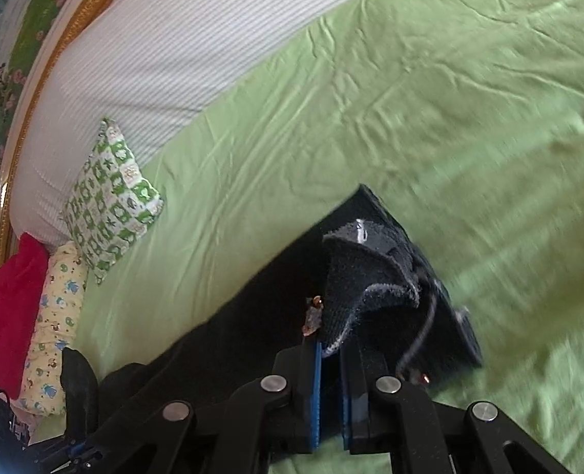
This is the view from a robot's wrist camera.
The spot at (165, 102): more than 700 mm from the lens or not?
no
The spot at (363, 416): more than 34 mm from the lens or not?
yes
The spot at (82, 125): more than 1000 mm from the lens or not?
no
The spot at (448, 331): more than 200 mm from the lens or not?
no
